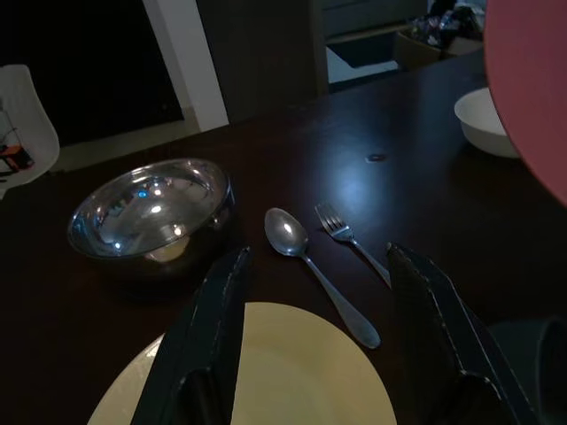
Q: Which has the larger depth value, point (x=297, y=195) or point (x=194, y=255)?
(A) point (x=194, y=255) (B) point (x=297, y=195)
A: (B) point (x=297, y=195)
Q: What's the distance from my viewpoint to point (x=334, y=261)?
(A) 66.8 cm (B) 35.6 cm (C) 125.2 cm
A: (B) 35.6 cm
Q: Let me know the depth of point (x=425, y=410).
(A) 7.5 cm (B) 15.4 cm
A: (A) 7.5 cm
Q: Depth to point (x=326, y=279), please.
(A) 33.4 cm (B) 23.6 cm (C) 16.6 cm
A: (A) 33.4 cm
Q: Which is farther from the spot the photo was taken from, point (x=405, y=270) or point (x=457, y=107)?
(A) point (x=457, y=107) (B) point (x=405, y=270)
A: (A) point (x=457, y=107)
